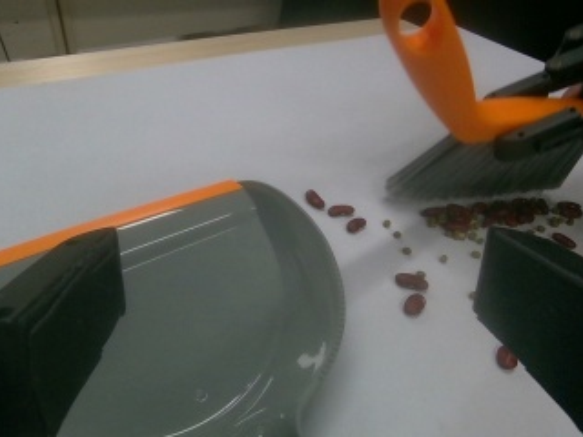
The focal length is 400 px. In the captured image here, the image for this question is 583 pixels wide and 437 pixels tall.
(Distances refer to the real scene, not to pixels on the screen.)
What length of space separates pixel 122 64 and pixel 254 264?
315 mm

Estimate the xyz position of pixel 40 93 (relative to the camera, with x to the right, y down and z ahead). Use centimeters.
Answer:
(-20.5, -10.2, 30.5)

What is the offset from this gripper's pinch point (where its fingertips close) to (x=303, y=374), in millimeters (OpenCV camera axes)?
(5, 62, 63)

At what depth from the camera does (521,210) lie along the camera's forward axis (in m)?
0.294

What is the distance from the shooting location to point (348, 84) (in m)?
0.414

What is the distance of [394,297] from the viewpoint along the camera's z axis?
0.719 ft

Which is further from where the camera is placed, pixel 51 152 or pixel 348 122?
pixel 348 122

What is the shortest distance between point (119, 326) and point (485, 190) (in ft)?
0.827

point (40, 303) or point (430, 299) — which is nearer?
point (40, 303)

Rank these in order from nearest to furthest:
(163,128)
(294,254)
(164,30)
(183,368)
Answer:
(183,368) → (294,254) → (163,128) → (164,30)

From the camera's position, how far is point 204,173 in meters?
0.266

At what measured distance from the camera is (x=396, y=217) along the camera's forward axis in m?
0.269

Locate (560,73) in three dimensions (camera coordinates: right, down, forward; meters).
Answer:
(0.151, -0.082, 0.234)

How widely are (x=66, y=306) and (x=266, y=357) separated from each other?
12.5 cm

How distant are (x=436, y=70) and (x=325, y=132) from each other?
15.7 centimetres

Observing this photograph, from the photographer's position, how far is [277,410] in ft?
0.533

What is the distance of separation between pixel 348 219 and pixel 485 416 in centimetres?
12.7

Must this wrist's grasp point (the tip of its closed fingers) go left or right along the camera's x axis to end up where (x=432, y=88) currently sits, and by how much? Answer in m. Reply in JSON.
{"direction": "right", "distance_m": 0.066}

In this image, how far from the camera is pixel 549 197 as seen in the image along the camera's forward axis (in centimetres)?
31.7

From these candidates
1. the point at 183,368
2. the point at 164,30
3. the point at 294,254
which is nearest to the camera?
the point at 183,368

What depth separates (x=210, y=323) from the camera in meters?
0.185

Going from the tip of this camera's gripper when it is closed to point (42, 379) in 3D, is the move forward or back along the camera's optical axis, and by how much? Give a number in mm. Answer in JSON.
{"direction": "back", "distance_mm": 54}

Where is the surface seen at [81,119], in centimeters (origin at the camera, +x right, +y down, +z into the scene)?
(-16.1, -7.6, 28.9)

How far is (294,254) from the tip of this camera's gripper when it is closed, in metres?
0.101

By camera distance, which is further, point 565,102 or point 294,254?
point 565,102

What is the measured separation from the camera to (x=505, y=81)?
0.495 meters
